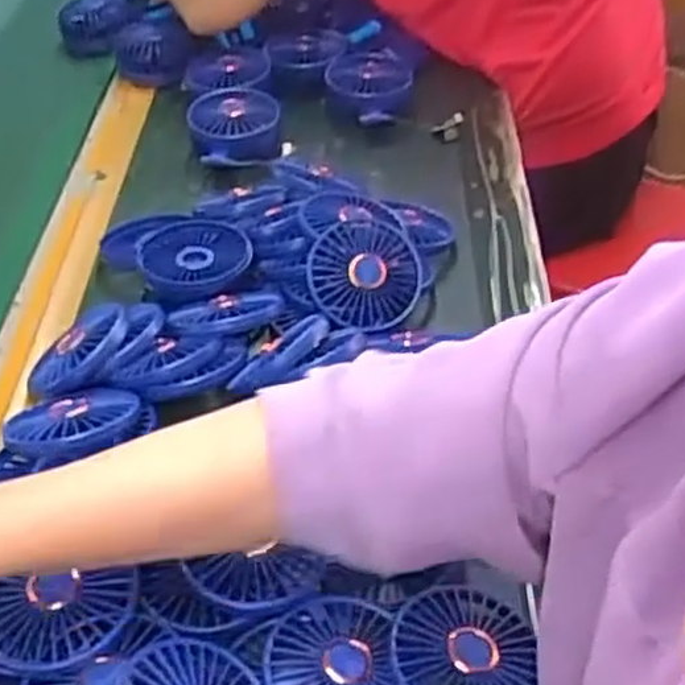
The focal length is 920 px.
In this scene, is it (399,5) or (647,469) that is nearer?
(647,469)

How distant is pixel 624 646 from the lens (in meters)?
0.33

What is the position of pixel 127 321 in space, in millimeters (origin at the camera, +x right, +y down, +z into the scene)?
(-152, -15, 641)

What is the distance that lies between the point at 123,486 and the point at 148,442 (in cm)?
2.6

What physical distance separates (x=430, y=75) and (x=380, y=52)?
6.0cm

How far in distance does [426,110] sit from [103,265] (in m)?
0.36

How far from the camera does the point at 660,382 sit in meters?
0.31

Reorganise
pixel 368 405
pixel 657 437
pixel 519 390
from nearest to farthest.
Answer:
pixel 657 437, pixel 519 390, pixel 368 405

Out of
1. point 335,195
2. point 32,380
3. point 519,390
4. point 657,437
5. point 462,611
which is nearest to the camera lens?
point 657,437

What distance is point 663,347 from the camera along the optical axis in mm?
307

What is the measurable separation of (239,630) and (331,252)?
299 millimetres

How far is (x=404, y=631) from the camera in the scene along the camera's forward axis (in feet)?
1.62

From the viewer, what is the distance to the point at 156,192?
2.799 feet

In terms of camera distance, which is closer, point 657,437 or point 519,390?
point 657,437

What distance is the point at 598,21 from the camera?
3.237 ft

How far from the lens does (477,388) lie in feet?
1.29

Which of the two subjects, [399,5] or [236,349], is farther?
[399,5]

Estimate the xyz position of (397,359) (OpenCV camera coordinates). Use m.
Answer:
(0.027, 0.008, 0.445)

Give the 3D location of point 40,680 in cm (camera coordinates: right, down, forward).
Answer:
(-15.5, 17.3, 45.9)

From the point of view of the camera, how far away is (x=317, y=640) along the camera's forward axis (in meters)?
0.50

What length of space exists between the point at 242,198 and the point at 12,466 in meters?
0.30

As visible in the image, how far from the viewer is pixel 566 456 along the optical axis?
13.43 inches

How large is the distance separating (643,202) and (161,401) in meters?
0.79
